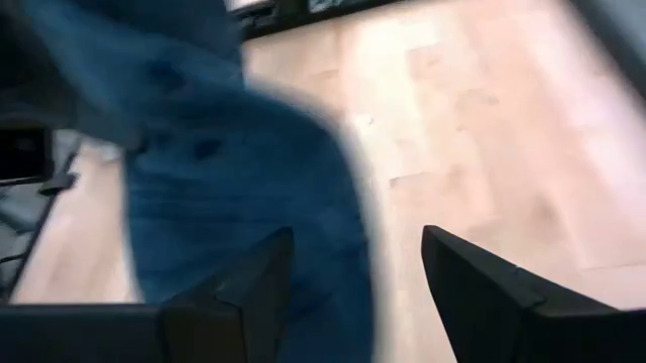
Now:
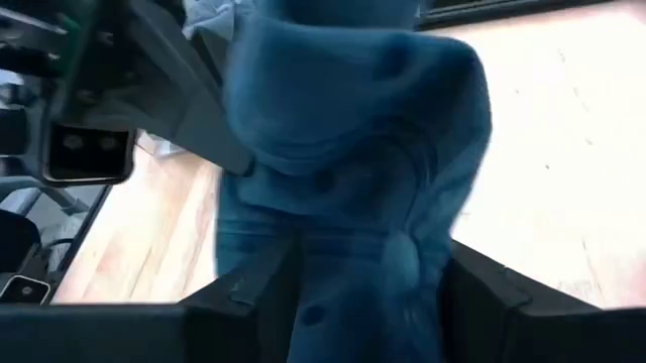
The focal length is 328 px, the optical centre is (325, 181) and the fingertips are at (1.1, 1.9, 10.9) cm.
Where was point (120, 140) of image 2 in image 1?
[36, 140]
